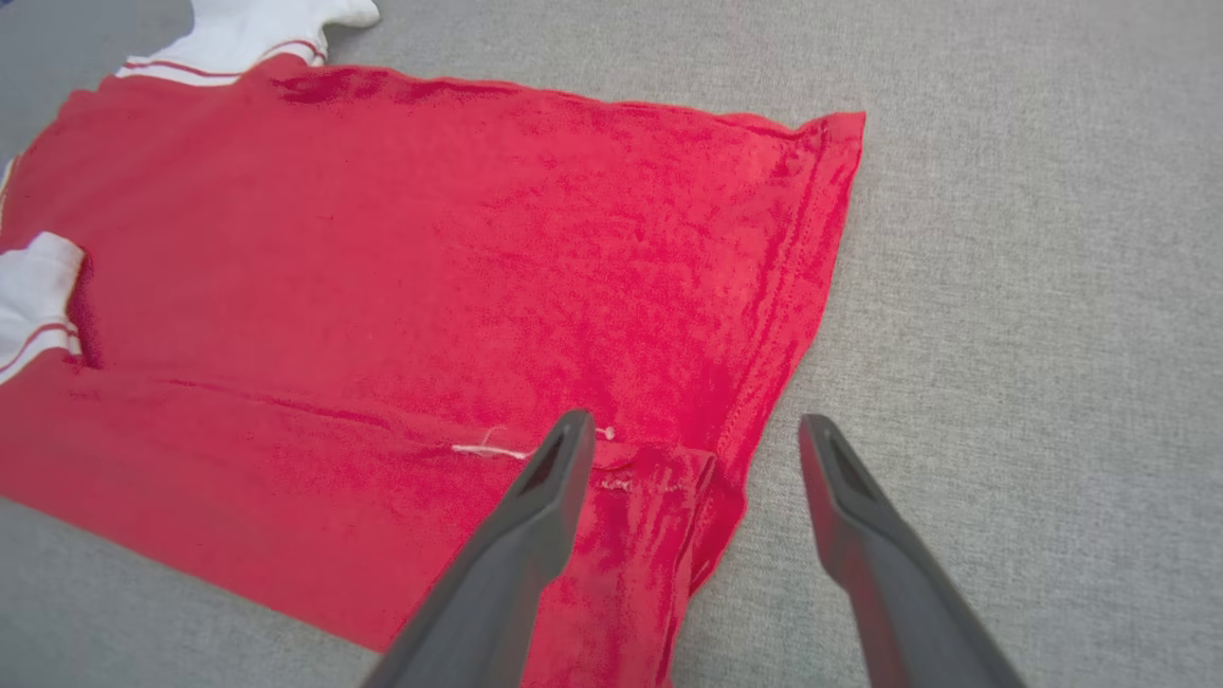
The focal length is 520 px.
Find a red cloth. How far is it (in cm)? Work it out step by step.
Location: (411, 263)
Opposite edges: (289, 614), (472, 82)
Apparent size = √((472 − 289)² + (614 − 82)²) = 563 px
Real size ≈ 23.9 cm
Depth = focal length × real size ÷ apparent size = 520 × 23.9 ÷ 563 = 22.1 cm
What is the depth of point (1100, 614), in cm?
14.8
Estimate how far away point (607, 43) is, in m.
0.255
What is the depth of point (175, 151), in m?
0.264
